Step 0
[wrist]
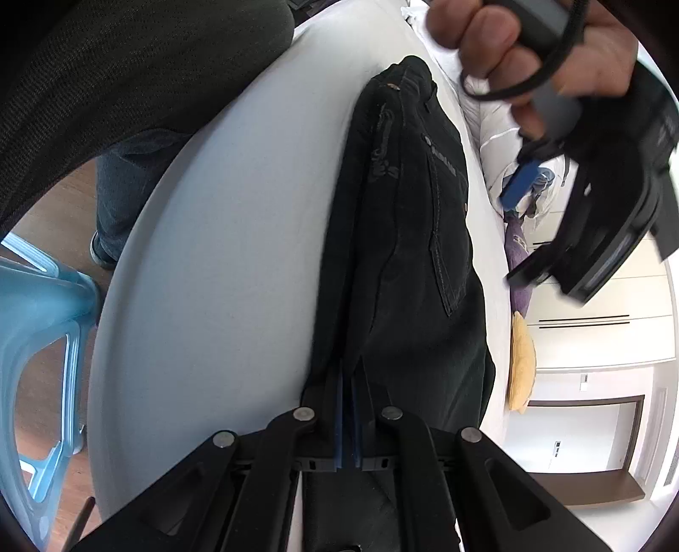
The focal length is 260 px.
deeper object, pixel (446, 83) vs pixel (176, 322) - Pixel (446, 83)
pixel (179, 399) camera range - 8.0 centimeters
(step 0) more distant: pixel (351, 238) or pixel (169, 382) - Pixel (351, 238)
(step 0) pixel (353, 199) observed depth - 14.4 centimeters
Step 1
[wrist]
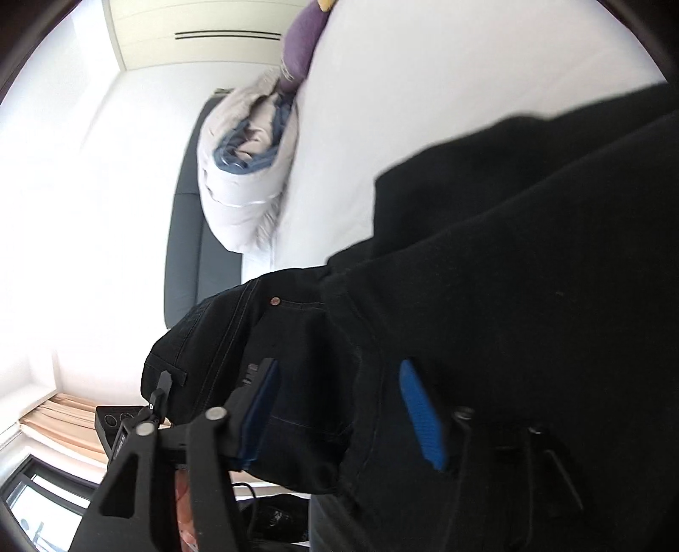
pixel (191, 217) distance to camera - 146.8 centimeters
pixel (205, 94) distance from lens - 161.5 centimeters
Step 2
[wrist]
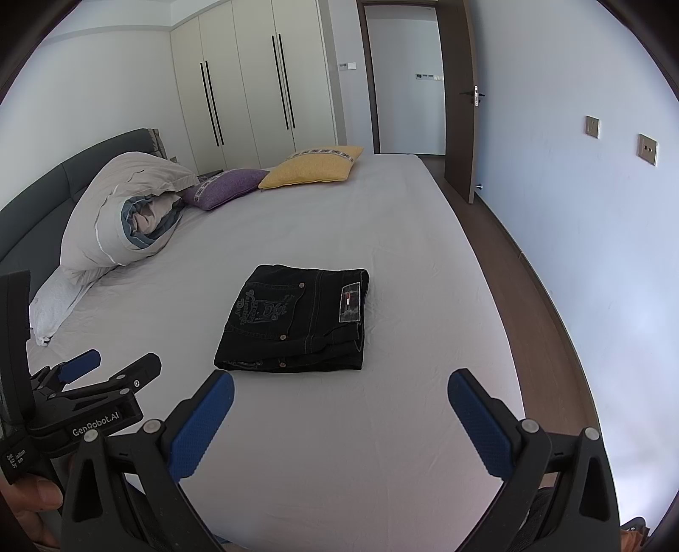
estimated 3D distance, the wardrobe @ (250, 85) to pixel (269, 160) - 84.7 centimeters
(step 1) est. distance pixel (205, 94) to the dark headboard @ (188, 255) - 156.2 centimeters
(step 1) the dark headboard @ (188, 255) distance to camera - 146.8 centimeters
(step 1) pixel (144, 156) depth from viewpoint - 146.9 centimeters
